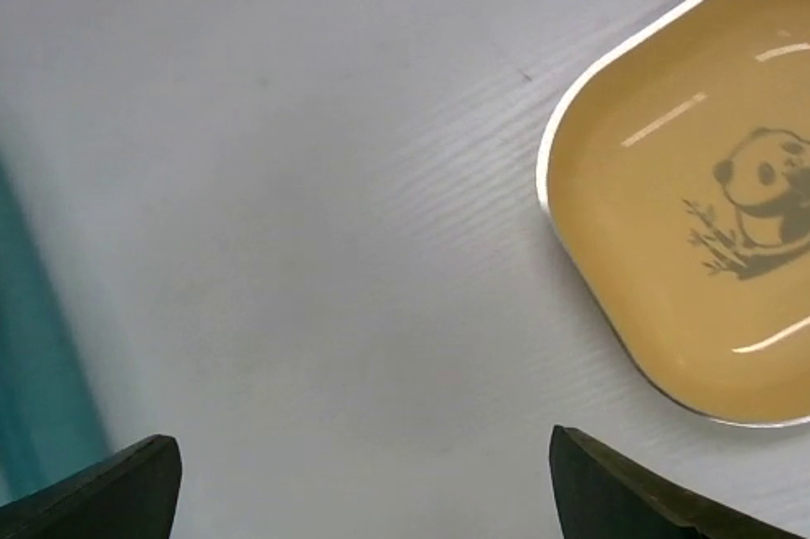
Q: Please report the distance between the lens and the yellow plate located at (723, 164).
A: 24.7 cm, roughly.
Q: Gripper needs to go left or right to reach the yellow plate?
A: Right, judging by the image.
